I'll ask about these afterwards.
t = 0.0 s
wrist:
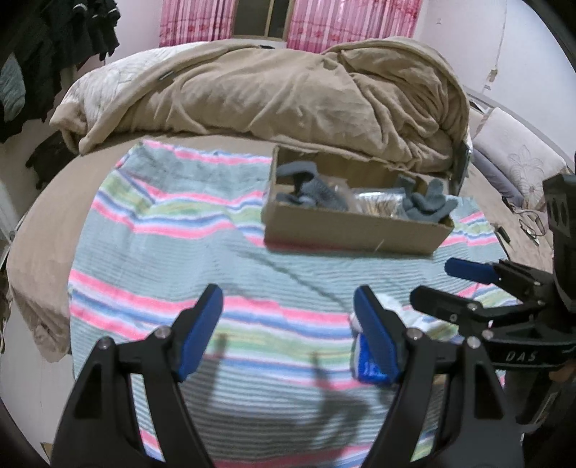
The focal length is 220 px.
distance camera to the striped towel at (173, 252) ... 23.5 centimetres
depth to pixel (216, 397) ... 11.1 centimetres
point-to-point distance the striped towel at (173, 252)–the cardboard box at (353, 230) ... 20.9 centimetres
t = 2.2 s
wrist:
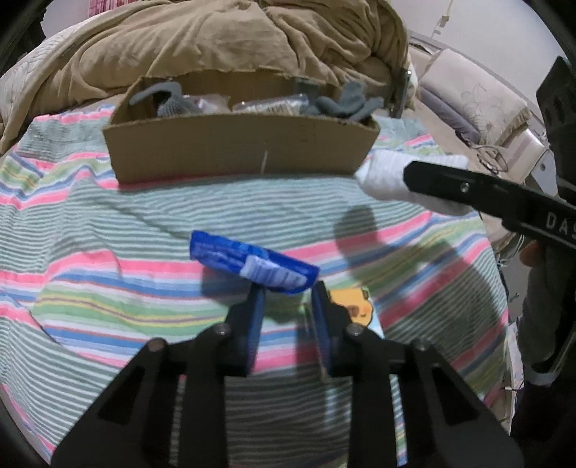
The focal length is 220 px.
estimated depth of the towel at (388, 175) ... 13.4 centimetres
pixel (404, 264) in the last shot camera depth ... 18.4 centimetres
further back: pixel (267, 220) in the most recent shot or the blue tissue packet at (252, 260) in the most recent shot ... pixel (267, 220) in the most recent shot
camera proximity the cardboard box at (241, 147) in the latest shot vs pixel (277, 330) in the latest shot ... pixel (277, 330) in the latest shot
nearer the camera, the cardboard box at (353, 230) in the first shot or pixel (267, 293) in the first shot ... pixel (267, 293) in the first shot
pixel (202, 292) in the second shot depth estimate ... 14.3 centimetres
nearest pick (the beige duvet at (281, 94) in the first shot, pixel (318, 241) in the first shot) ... pixel (318, 241) in the first shot
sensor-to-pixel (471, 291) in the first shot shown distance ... 24.5 centimetres
